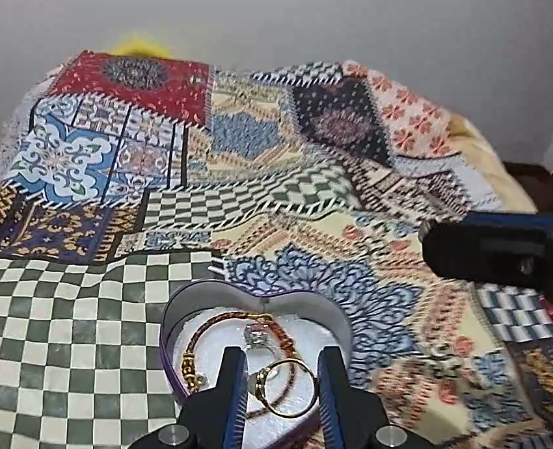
Input: camera to pixel [129, 40] distance pls
Use metres.
Output: ~1.158 m
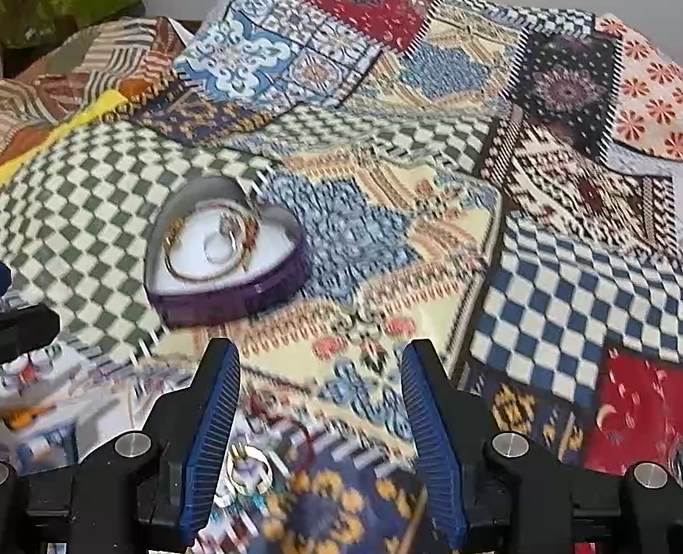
Input: camera to pixel [110, 187] distance pls
Use metres.
Output: ~0.338 m
